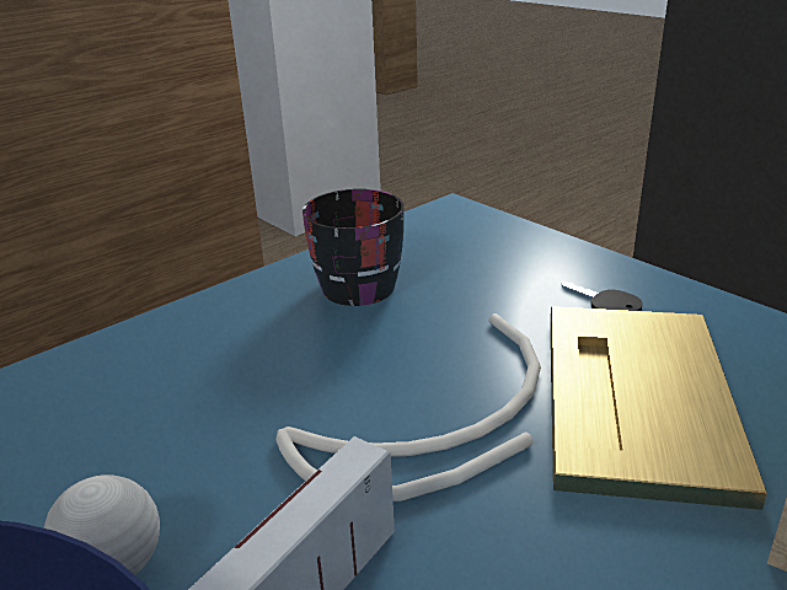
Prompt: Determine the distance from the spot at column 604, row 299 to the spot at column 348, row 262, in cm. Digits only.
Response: 15.1

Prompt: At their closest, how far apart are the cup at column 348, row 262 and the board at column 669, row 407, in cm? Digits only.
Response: 9.3

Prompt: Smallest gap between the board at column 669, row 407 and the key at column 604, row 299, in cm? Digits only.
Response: 0.5

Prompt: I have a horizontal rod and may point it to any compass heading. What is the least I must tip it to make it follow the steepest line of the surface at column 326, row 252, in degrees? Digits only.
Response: 85

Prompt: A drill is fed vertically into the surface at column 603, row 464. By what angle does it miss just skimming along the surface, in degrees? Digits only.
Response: 90

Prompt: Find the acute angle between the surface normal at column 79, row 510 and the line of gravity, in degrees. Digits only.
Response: 23

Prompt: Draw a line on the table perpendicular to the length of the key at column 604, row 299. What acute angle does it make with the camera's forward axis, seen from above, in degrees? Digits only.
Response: 46

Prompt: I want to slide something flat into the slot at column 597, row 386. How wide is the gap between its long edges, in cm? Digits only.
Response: 1.5

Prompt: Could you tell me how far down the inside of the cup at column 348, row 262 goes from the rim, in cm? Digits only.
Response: 4.6

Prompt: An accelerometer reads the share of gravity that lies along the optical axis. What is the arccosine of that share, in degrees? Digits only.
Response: 61

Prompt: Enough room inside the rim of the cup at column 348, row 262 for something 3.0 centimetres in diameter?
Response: yes

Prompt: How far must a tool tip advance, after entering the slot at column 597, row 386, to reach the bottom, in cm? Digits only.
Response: 0.6

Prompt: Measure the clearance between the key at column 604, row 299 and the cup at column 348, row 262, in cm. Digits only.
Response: 9.9

